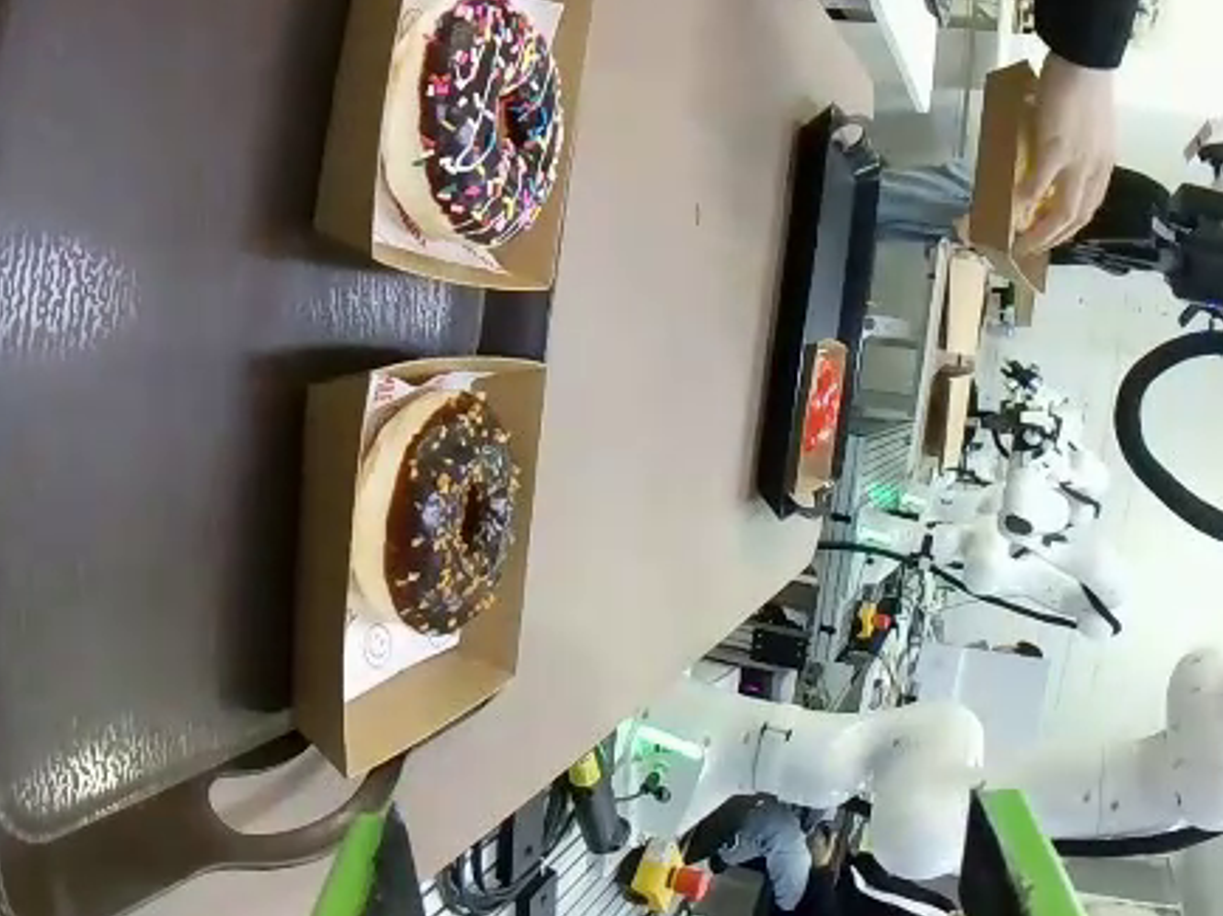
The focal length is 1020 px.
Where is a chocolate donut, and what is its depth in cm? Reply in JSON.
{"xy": [435, 480], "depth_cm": 35.9}
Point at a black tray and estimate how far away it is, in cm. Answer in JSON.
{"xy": [153, 302], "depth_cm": 25.8}
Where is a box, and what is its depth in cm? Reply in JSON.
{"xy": [353, 207], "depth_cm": 30.1}
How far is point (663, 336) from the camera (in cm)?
64.6
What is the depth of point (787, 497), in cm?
93.5
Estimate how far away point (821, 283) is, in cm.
99.2
